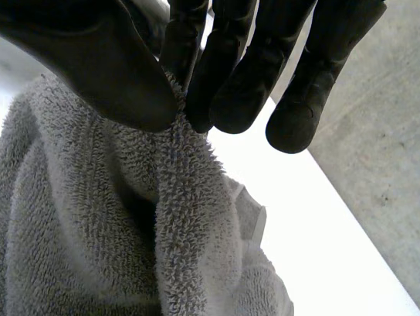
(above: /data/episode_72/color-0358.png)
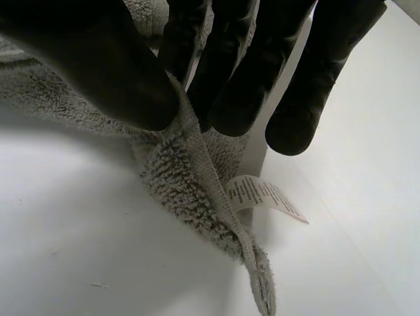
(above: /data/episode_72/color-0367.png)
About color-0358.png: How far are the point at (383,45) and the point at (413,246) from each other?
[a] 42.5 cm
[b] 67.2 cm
a
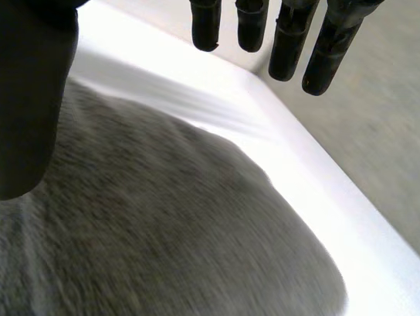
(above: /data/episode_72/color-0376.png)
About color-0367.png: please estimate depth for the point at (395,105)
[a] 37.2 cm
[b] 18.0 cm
a
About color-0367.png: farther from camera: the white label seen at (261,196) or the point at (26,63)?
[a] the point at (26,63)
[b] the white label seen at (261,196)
b
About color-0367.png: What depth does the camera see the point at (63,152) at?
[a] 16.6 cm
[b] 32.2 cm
a
